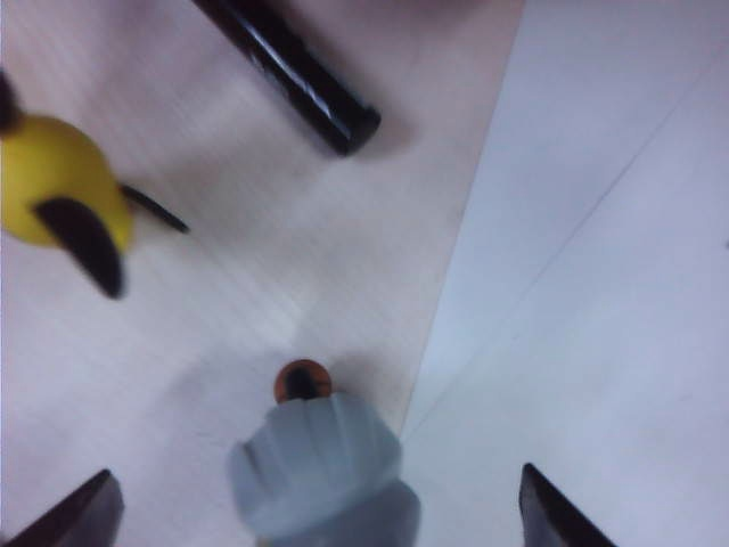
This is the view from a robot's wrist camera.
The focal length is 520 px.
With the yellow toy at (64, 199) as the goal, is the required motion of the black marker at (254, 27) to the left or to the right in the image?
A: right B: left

B

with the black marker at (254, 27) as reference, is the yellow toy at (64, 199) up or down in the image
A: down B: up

A

